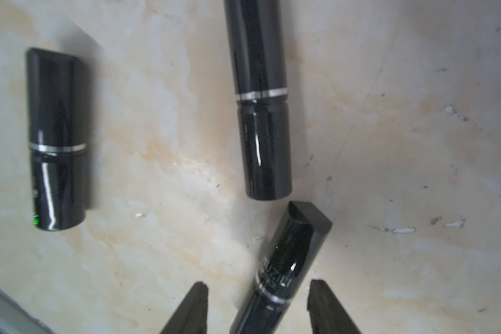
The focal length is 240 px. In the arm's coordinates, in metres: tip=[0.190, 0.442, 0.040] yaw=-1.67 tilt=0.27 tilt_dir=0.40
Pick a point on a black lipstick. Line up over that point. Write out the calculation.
Black lipstick: pixel (283, 273)
Going straight down, the gripper lands at: (263, 262)
Gap right in the image: about 0.009 m
Gap up in the image: about -0.001 m
Image right, in the arm's axes = (cos(yaw), sin(yaw)) = (cos(-1.67), sin(-1.67)) = (-0.099, -0.995)
Image up, in the arm's axes = (-sin(yaw), cos(yaw)) = (0.995, -0.099)
Move = gap right * image right + gap up * image up = 0.009 * (-0.099, -0.995) + (-0.001) * (0.995, -0.099) = (-0.002, -0.009) m
New position = tip + move = (0.190, 0.442) + (-0.002, -0.009) = (0.188, 0.433) m
Distance to move = sqrt((-0.002)^2 + (-0.009)^2) = 0.009 m
Lined up before the move (within 0.02 m)? 0.009 < 0.02, so yes
